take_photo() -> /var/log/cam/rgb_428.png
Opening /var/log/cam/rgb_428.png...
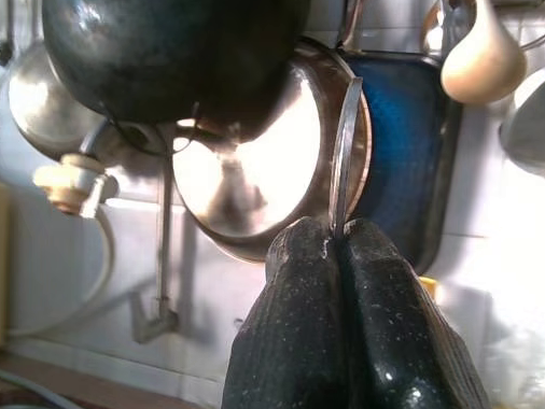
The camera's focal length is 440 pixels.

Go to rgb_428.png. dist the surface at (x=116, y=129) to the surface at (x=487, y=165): 41.1 centimeters
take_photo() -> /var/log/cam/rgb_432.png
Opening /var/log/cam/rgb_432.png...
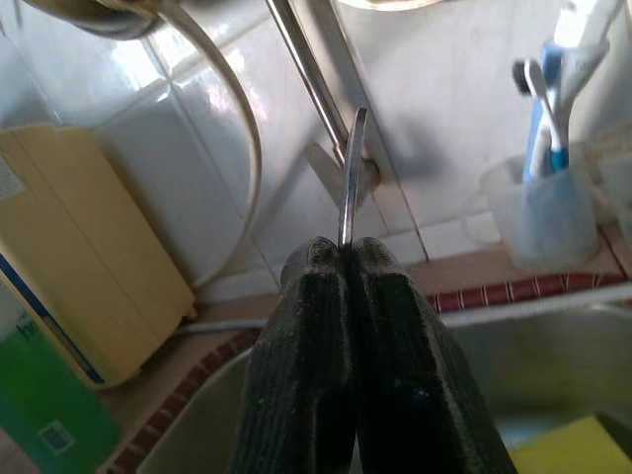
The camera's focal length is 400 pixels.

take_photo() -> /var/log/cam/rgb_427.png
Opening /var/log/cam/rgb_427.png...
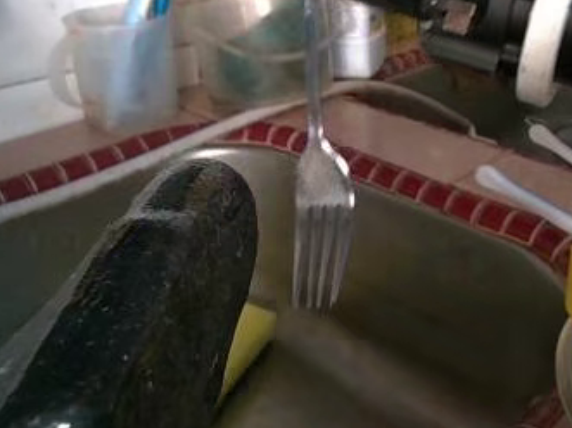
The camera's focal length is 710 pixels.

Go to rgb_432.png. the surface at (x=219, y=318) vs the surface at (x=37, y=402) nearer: the surface at (x=37, y=402)
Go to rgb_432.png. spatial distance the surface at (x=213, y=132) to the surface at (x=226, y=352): 23.7 centimeters
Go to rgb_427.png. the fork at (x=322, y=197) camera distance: 27.2 centimeters
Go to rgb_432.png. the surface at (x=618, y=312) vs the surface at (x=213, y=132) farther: the surface at (x=213, y=132)
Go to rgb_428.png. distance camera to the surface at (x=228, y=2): 41.8 centimeters
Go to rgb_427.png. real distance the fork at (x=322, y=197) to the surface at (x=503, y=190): 16.4 centimeters
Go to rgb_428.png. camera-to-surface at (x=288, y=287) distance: 6.8 centimeters
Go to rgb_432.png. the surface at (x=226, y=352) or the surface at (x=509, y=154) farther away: the surface at (x=226, y=352)
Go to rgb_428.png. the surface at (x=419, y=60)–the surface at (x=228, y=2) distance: 20.7 centimeters
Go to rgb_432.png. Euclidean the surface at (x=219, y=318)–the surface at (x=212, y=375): 9.1 centimeters
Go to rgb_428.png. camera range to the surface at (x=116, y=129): 48.1 centimeters
